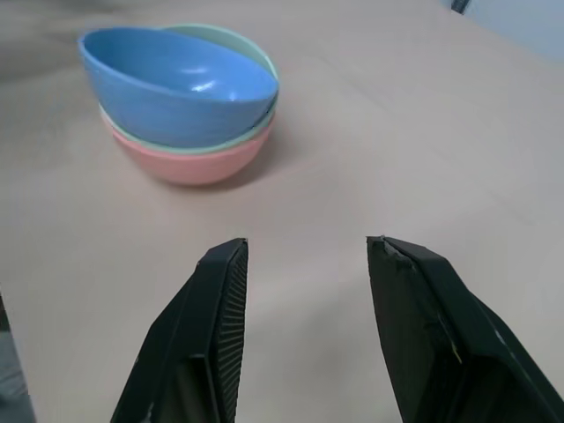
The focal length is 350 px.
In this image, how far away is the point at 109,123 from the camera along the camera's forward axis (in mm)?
236

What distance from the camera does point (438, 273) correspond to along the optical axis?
0.07 m

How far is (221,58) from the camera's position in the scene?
294 mm

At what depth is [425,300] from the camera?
0.212ft

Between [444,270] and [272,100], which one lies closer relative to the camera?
[444,270]

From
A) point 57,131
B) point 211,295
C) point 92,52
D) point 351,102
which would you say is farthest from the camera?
point 351,102

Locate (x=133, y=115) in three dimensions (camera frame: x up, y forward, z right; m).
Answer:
(0.060, 0.213, -0.088)

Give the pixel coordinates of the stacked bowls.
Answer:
[184,106]

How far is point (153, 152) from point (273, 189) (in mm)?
100

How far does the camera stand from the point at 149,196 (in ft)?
0.88

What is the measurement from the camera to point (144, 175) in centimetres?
27.9

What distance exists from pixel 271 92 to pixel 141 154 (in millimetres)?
102

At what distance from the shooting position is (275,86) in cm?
25.8

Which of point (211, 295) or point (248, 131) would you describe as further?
point (248, 131)

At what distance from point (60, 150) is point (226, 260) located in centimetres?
27.7

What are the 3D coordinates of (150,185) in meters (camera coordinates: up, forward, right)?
(0.021, 0.274, -0.100)

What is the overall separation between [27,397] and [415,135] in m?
0.38

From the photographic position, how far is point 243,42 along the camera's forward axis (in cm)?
30.3
